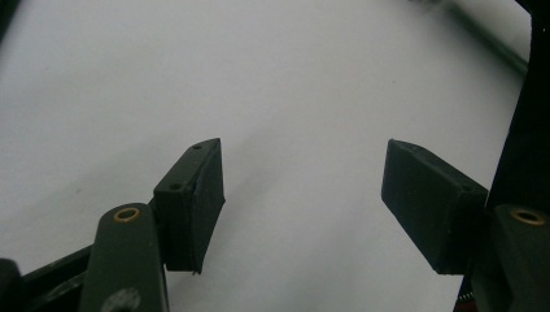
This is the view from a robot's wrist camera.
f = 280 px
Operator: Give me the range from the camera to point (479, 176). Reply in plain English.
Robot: It's about 22.7 cm away.
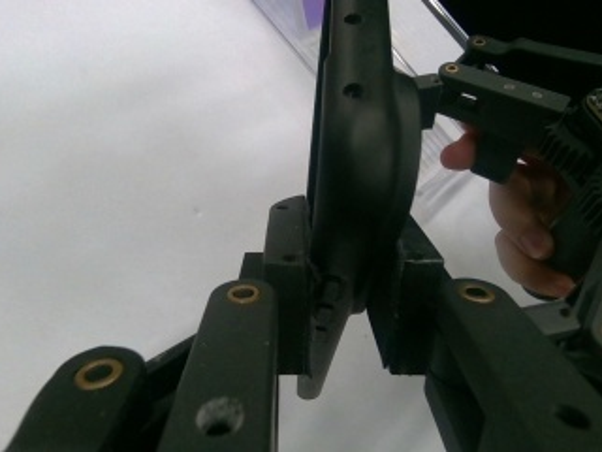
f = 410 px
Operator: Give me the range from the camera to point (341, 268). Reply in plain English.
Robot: It's about 8.7 cm away.
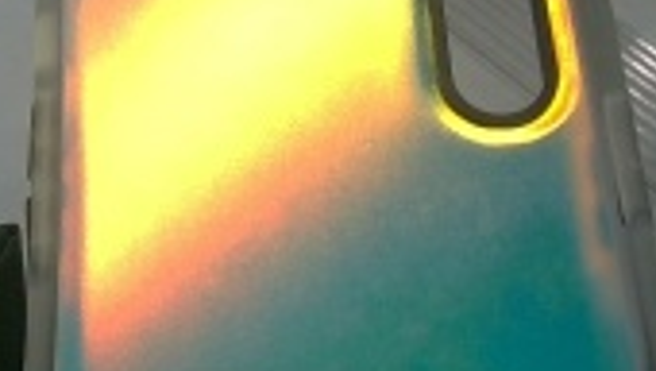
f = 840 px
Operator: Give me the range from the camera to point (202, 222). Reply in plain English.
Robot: It's about 9.1 cm away.
